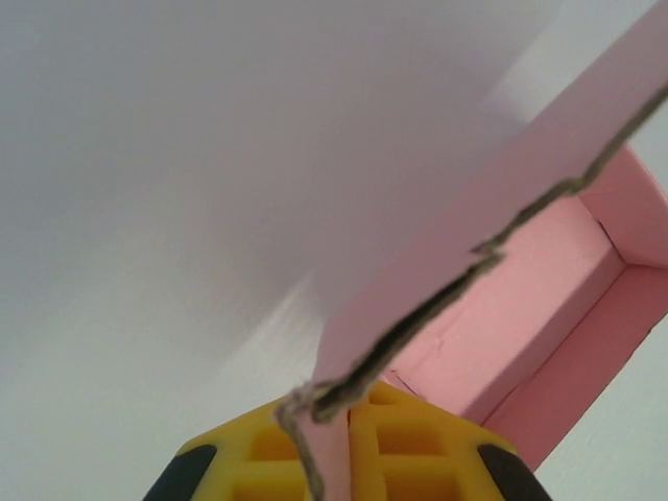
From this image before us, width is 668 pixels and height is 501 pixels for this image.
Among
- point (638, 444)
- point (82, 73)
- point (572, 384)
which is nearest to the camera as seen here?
point (82, 73)

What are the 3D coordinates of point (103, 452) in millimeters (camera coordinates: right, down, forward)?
(-102, 90, 181)

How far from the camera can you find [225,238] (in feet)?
0.61

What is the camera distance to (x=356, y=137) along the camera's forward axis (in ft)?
0.64

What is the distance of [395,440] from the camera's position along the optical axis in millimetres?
72

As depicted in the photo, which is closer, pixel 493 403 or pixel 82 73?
pixel 82 73

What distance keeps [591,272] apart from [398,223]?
118 mm

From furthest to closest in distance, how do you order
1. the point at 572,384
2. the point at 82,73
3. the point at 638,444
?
the point at 638,444 → the point at 572,384 → the point at 82,73

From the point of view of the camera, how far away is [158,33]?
173 mm

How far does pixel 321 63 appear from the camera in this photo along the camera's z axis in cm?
19.0

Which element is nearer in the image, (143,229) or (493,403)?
(143,229)

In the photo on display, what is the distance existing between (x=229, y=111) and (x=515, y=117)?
0.15 m

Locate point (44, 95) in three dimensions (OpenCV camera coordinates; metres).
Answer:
(-0.117, -0.063, 0.165)

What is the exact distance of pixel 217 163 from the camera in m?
0.18

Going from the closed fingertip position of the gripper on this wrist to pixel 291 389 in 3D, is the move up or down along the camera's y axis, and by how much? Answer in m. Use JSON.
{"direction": "down", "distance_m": 0.032}

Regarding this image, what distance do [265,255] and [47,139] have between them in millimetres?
102

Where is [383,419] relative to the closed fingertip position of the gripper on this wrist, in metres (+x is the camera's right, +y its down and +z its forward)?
(0.007, -0.005, -0.021)

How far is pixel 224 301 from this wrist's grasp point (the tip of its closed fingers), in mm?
109

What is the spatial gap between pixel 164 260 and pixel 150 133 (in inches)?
2.18

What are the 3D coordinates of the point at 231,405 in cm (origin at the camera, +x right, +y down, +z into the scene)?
(-4.7, 7.3, 19.3)

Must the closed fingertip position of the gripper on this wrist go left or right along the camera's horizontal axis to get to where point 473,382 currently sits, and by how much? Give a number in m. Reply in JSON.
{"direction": "right", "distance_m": 0.074}

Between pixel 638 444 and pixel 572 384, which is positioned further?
pixel 638 444

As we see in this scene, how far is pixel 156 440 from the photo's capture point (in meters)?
0.19

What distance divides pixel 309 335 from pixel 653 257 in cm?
18.7

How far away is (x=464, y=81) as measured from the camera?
0.21 m

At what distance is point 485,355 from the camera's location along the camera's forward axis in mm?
217
